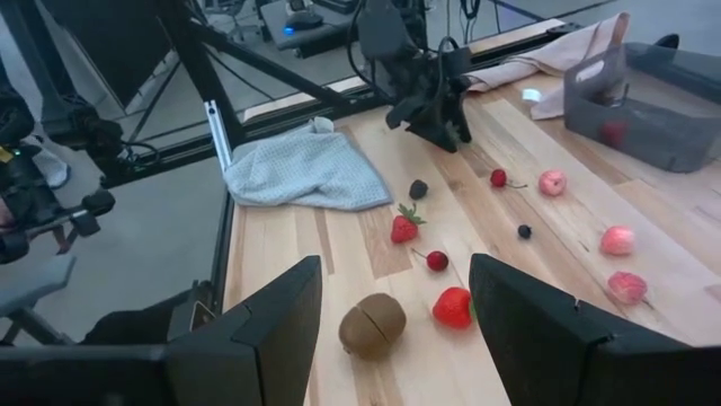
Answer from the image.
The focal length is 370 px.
In this image, the red strawberry at (407, 221) sits on the gripper's right.
Distance from the claw tips to the dark berry at (419, 187) is estimated at 395 millimeters.
Along the gripper's pointing direction, the red strawberry at (407, 221) lies ahead of the fingertips by 312 millimeters.
